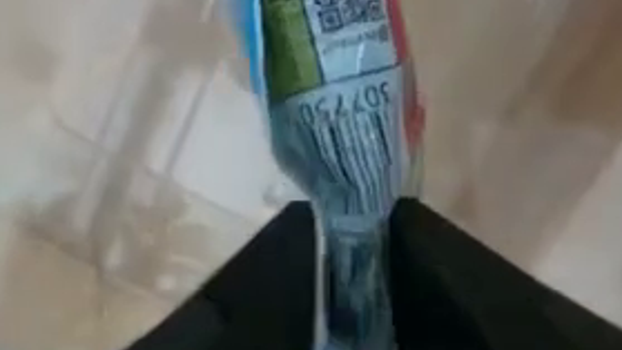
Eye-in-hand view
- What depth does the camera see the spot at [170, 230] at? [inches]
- 8.0 in from the camera.
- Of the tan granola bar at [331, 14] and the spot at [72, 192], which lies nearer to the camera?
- The tan granola bar at [331, 14], I think.
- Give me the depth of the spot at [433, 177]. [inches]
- That's 7.4 in.
